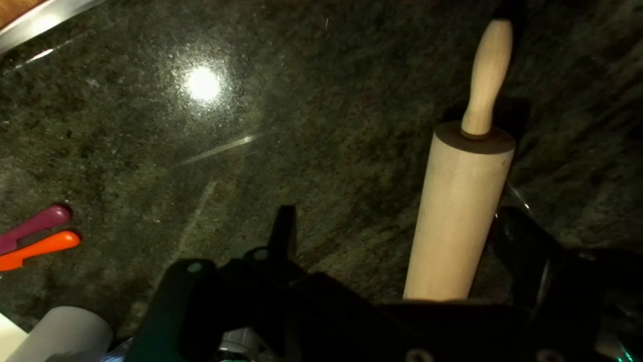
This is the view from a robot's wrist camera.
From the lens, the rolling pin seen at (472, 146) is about 27.8 centimetres away.
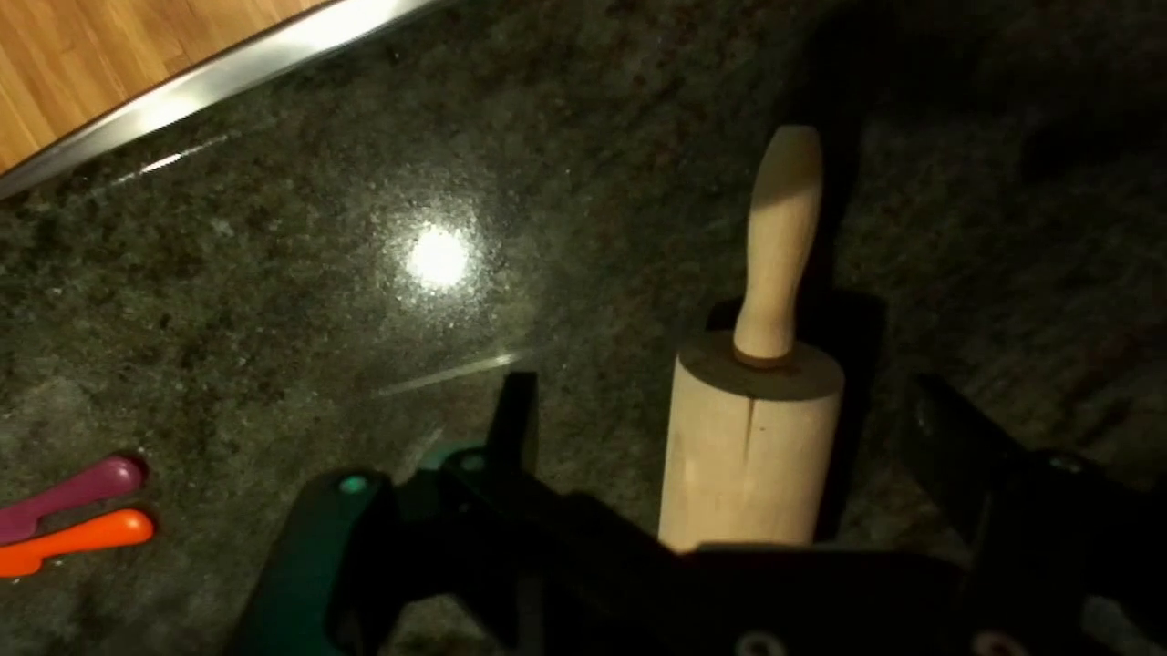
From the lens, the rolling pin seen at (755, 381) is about 24.3 centimetres away.
